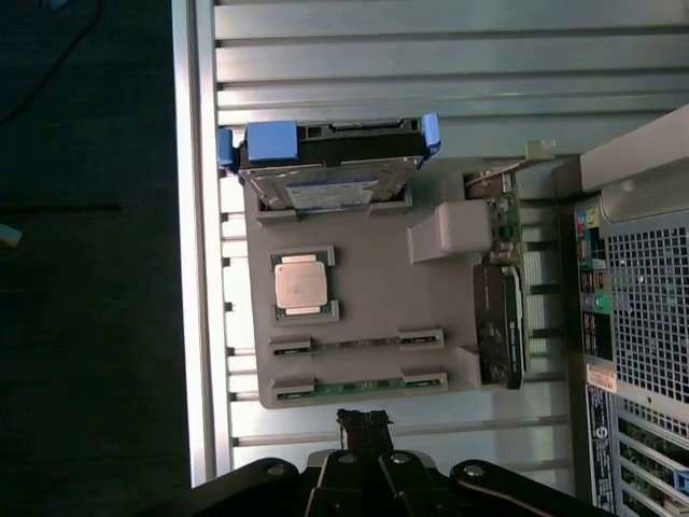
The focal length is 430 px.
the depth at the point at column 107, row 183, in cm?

Its depth is about 123.1 cm.

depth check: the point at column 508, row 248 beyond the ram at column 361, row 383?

No.

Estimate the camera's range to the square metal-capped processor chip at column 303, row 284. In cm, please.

I'd estimate 35.7 cm.

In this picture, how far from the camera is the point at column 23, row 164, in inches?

It's 48.7 in away.

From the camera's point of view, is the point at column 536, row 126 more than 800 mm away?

No.

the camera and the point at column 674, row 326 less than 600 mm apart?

Yes.

